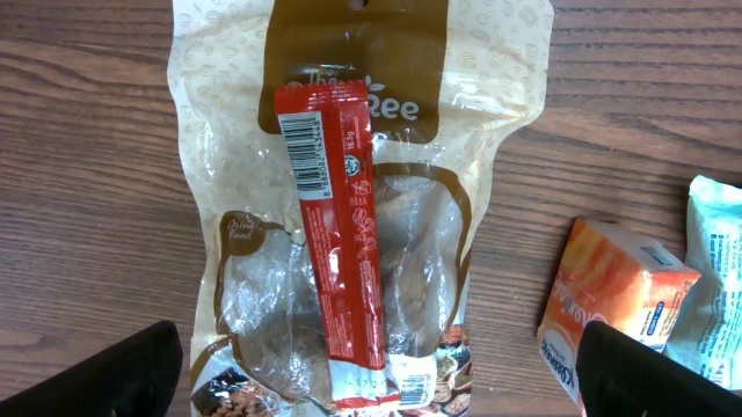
Prompt: Which edge of the photo, right or left, is the small orange box at <615, 302> nearer to?
(A) right (B) left
Response: A

Prompt: In the picture, is moving to the pale blue packet at <719, 266> from the centre a move towards or away from the left edge?
(A) away from (B) towards
Response: A

